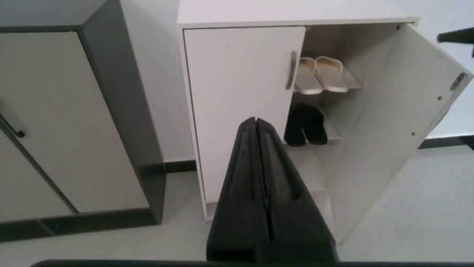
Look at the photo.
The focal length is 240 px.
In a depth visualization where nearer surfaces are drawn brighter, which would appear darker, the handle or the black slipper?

the black slipper

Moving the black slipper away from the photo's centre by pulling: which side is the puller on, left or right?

right

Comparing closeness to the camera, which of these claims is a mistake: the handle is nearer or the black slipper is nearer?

the black slipper is nearer

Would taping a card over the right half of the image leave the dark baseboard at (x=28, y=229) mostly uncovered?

yes

